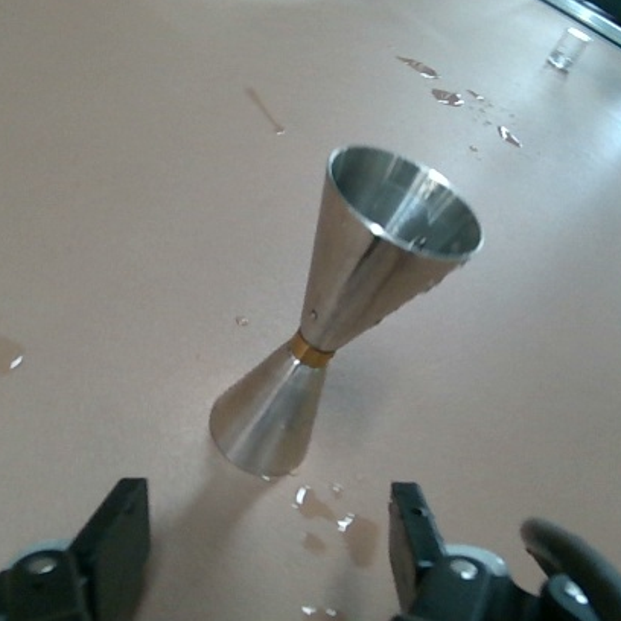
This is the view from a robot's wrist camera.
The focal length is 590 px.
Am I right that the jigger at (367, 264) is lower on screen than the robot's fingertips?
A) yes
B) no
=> B
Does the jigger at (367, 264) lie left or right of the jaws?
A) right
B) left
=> A
